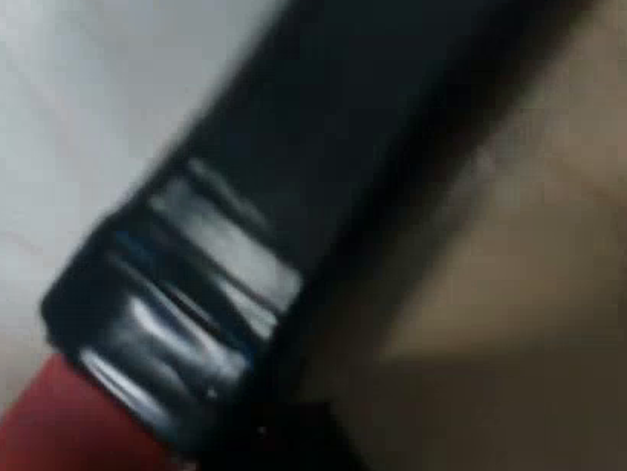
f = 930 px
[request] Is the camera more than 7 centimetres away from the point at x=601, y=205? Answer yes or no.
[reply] Yes.
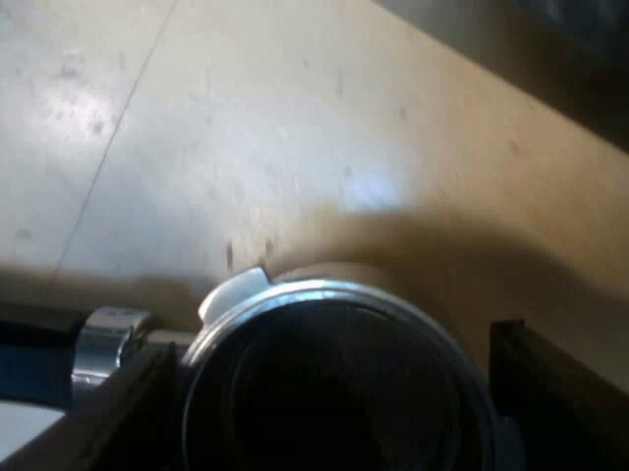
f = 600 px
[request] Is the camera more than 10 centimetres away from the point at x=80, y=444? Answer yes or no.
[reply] No.
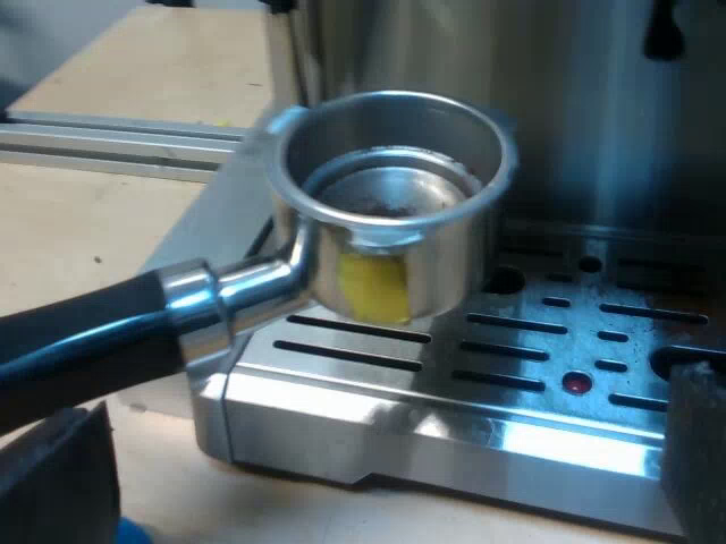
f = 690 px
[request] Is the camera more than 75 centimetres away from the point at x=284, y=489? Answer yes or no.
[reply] No.
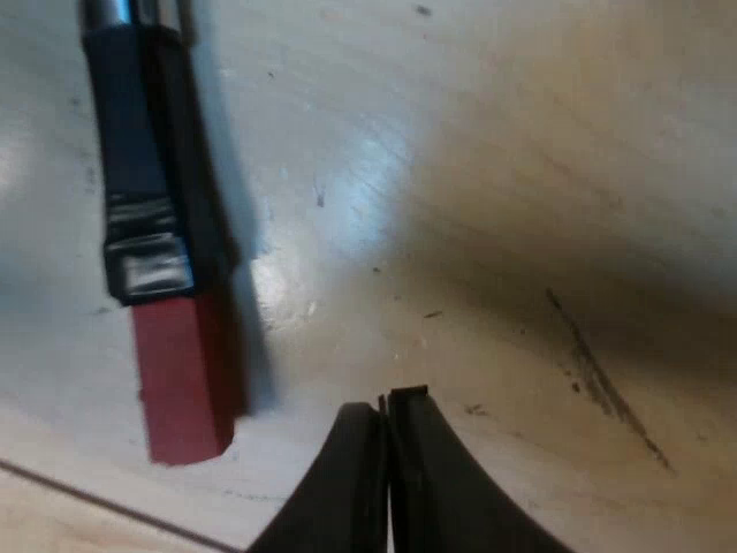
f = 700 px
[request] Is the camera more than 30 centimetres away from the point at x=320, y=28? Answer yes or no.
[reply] No.
